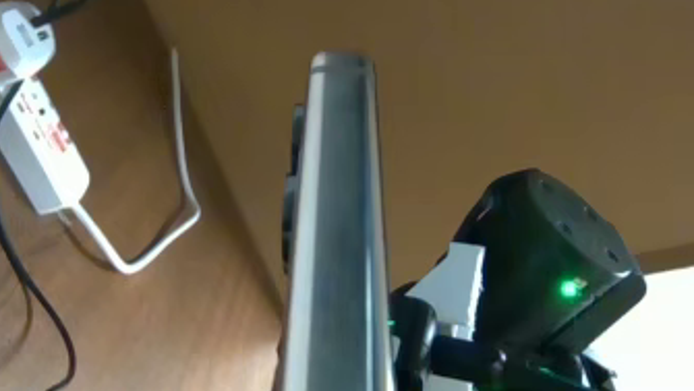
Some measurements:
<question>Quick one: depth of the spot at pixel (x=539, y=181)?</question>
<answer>Roughly 11.0 in</answer>
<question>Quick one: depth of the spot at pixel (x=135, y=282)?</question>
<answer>Roughly 24.8 in</answer>
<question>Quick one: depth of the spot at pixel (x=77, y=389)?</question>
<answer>Roughly 19.7 in</answer>
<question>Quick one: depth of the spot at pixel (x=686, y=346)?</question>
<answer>Roughly 123.2 in</answer>
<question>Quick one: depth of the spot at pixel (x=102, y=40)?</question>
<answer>Roughly 28.0 in</answer>
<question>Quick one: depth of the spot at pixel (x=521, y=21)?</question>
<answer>Roughly 32.2 in</answer>
